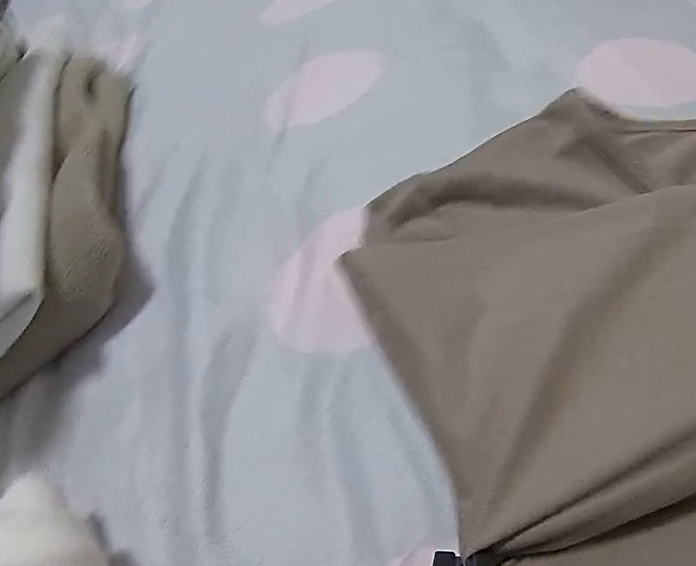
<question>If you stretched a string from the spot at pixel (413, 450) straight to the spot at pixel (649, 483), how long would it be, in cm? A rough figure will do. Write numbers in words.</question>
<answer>seven centimetres</answer>
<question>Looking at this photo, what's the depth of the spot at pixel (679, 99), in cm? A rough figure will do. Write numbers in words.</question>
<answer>twenty-eight centimetres</answer>
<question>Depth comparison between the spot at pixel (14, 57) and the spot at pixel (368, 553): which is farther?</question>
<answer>the spot at pixel (14, 57)</answer>
